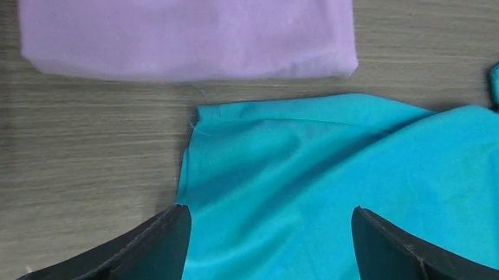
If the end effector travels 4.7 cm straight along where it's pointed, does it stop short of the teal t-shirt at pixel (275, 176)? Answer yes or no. yes
